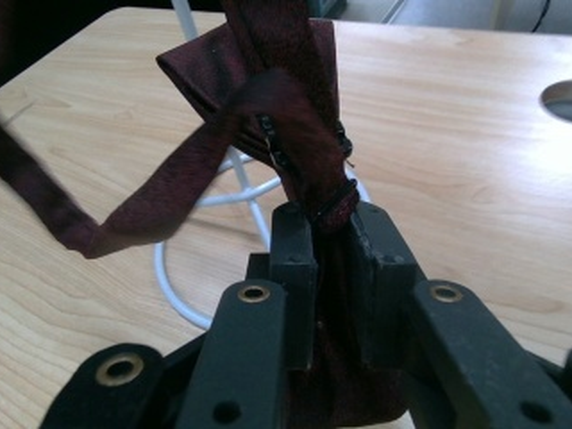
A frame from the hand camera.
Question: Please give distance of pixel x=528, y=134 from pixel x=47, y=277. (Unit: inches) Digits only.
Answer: 12.6

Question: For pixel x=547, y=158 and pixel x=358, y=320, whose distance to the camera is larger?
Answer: pixel x=547, y=158

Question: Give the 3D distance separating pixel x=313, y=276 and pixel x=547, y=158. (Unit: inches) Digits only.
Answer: 8.7

